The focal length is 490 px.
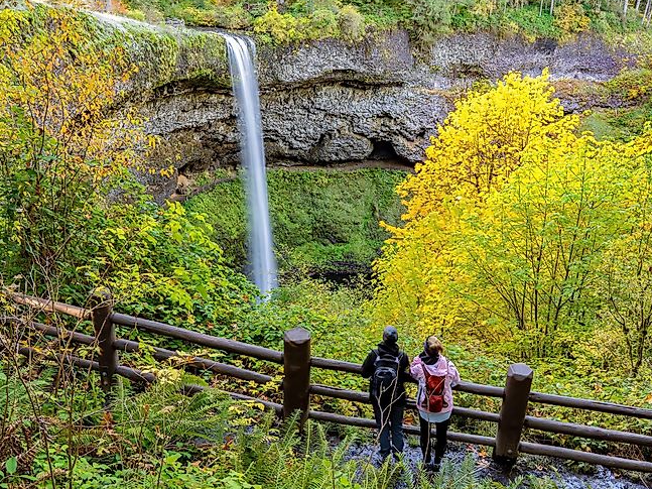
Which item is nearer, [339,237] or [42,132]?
[42,132]

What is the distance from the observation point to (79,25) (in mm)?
11023

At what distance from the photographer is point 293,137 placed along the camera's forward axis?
28.3 metres

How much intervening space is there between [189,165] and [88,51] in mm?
14279

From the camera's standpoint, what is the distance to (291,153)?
29.0 m

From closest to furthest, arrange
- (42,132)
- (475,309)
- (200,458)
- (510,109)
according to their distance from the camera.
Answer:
(200,458), (42,132), (475,309), (510,109)

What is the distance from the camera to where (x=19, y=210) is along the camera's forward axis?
18.3ft

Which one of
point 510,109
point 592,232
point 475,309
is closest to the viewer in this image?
point 592,232

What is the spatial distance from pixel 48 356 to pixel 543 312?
9613 mm

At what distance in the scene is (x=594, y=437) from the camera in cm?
530

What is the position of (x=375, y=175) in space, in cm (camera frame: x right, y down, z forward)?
(310, -434, 3138)

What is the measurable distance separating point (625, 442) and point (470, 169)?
1149cm

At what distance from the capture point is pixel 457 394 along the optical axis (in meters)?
6.80

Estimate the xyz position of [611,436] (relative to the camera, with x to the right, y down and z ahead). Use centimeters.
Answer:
(296, 199, 530)

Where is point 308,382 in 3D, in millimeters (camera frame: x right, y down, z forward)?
(-184, 1455, 5243)

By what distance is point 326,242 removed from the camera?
2879cm

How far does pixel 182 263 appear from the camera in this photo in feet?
24.2

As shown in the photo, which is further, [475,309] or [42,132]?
[475,309]

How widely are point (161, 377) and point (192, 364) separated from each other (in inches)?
66.2

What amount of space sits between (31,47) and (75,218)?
118 inches

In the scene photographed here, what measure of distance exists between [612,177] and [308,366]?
864 centimetres

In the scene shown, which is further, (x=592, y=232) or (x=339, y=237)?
(x=339, y=237)

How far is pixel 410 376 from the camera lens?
5.18m
